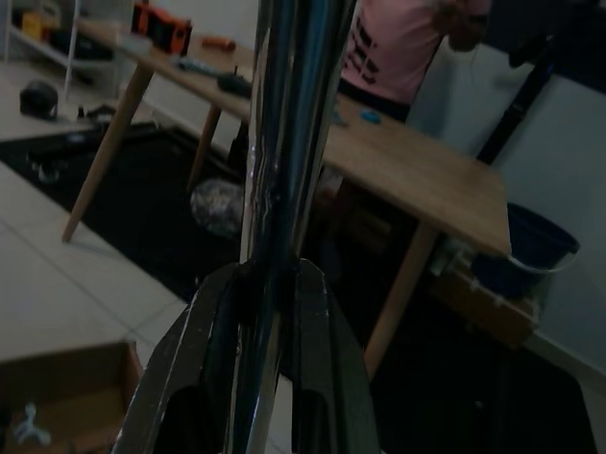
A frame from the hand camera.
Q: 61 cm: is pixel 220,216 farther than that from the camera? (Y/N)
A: Y
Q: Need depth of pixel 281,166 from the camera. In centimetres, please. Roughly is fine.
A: 9
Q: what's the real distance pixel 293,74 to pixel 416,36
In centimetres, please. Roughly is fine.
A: 122
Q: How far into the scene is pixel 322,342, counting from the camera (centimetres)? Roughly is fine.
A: 7
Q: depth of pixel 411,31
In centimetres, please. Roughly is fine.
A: 112
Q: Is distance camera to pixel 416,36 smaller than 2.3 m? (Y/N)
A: Y
